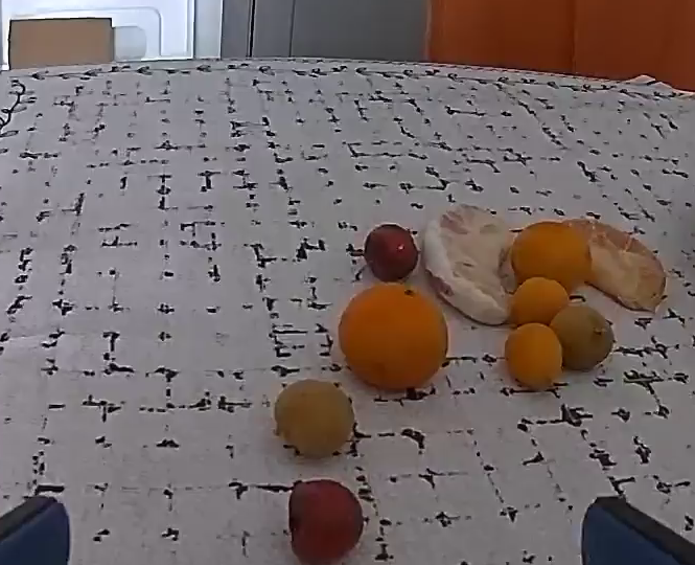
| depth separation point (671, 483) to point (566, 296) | 6.8 cm |
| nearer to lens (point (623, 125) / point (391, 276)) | Point (391, 276) |
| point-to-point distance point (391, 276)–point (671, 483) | 15.8 cm |
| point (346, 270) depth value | 36.5 cm |
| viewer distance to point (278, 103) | 53.4 cm |
